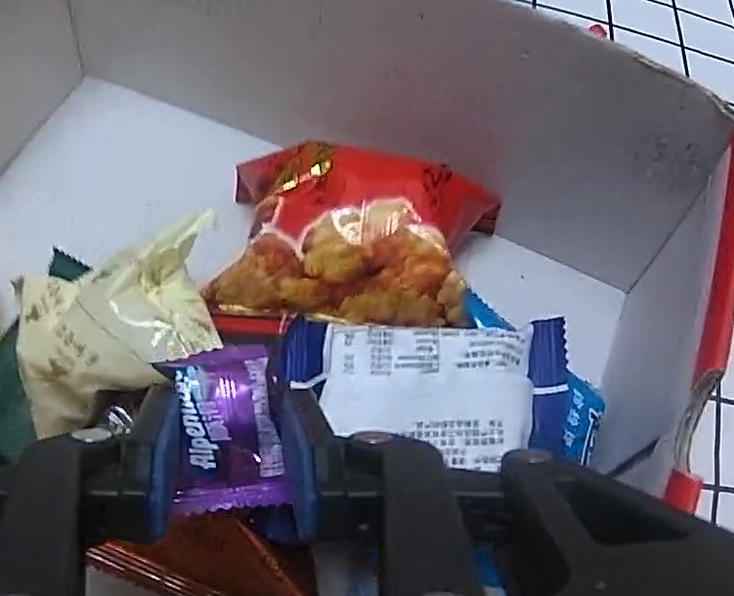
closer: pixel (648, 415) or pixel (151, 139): pixel (648, 415)
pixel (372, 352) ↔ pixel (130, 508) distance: 4.5 inches
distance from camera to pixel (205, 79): 11.9 inches
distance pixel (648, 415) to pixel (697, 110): 3.9 inches
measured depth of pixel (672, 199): 9.8 inches
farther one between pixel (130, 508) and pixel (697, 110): pixel (697, 110)
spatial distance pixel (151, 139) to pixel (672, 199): 8.8 inches
